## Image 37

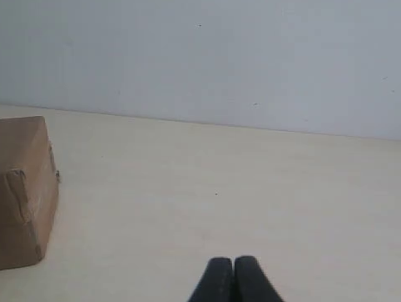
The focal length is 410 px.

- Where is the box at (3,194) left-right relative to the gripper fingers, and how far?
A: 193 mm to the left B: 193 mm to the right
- A
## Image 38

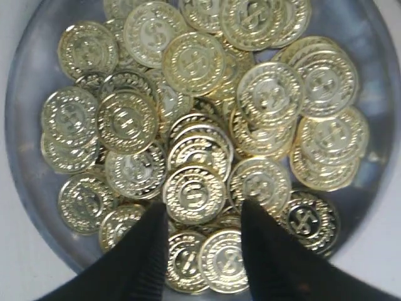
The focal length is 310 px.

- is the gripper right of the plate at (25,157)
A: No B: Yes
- B
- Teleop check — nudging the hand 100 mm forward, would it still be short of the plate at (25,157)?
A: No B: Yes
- A
